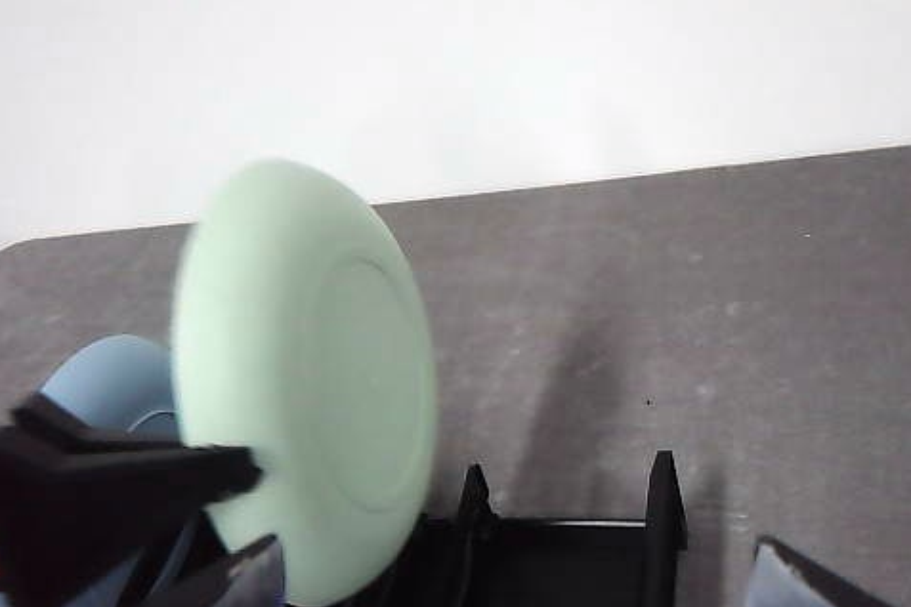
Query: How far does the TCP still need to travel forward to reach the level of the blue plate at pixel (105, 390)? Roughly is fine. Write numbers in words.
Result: Thirty-one centimetres
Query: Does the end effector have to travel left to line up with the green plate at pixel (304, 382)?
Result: Yes
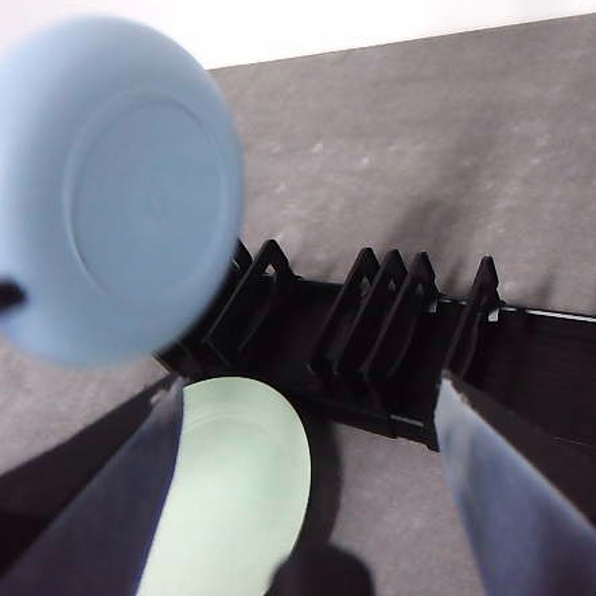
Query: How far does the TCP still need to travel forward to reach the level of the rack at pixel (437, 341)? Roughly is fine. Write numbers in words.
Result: Twenty-eight centimetres
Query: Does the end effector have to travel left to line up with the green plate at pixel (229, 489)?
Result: Yes
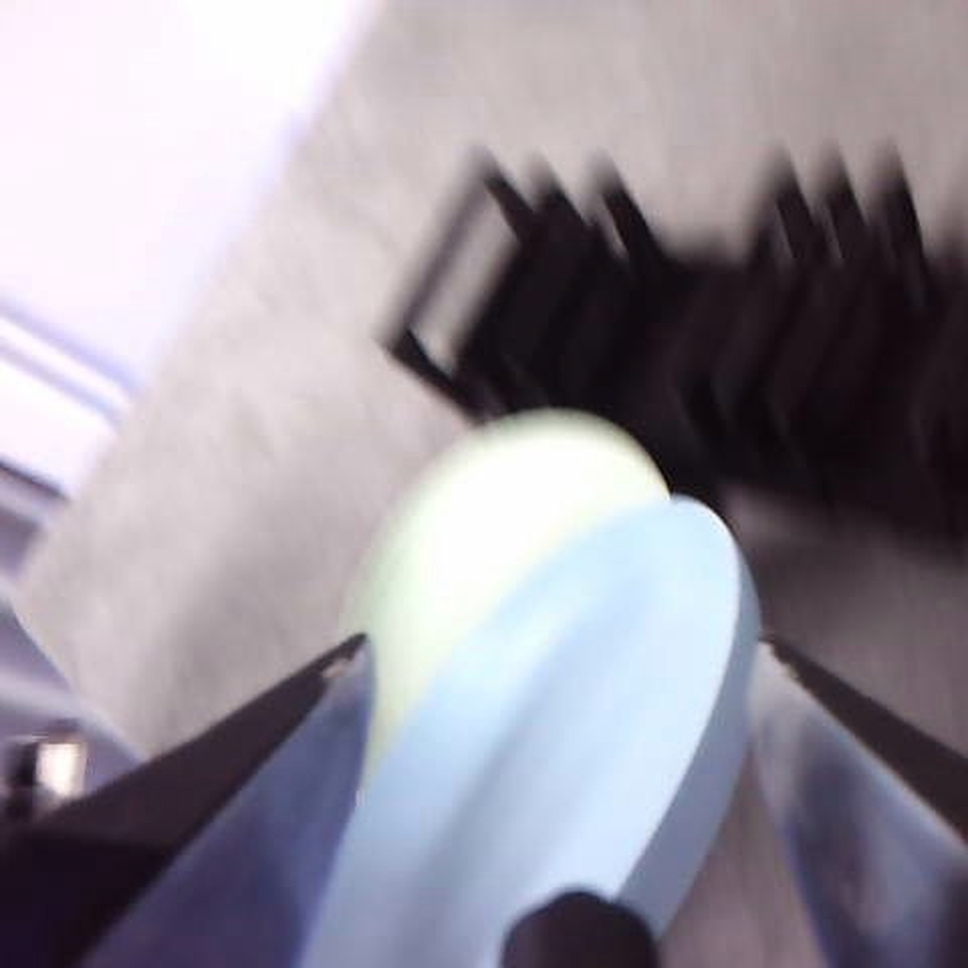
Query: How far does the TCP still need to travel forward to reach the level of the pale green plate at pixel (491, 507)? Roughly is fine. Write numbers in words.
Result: Thirty-one centimetres
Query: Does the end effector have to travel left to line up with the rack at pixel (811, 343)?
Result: No
